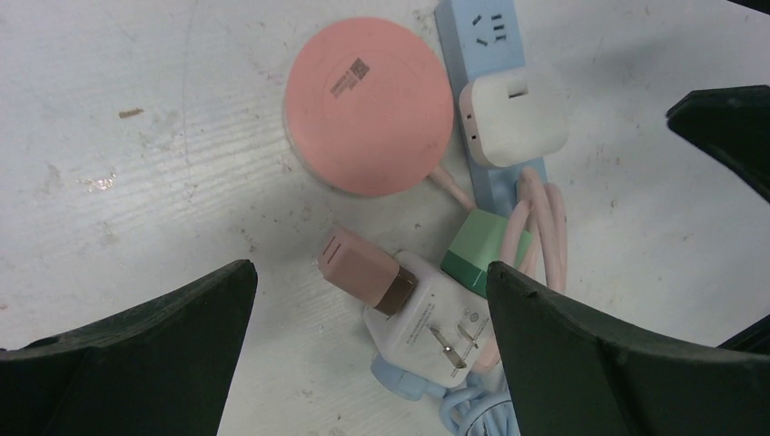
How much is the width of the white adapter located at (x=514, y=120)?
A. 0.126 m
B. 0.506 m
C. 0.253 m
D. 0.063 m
D
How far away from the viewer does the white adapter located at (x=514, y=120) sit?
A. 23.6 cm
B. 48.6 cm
A
